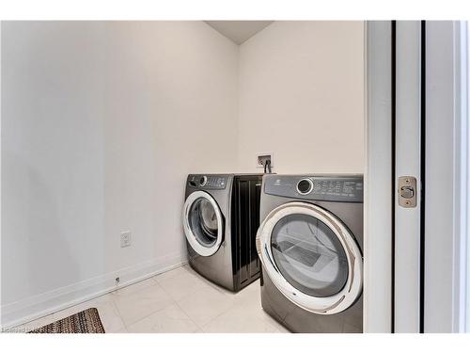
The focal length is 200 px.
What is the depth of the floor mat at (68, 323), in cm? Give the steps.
Opposite edges: (27, 332), (105, 331)
Actual size ≈ 40.2 cm
Apparent size = √((105 - 27)² + (332 - 331)²) = 78 px
Depth = focal length × actual size / apparent size = 200 × 40.2 / 78 = 103.1 cm
